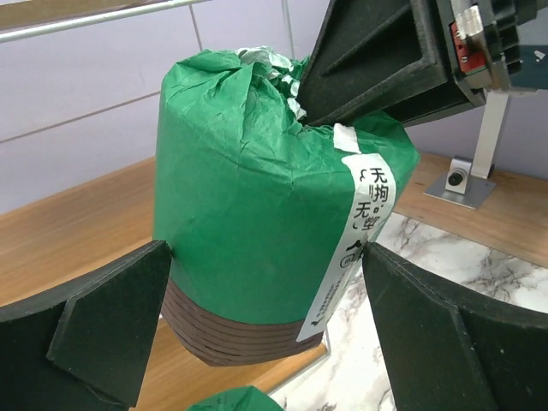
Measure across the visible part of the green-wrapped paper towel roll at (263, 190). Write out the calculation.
True size ≈ 9.2 cm
Endpoints: (158, 129), (361, 246)
Size in pixels = √((361 − 158)² + (246 − 129)²) = 234 px
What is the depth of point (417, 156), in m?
0.139
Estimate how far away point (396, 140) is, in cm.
14.3
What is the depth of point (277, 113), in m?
0.118
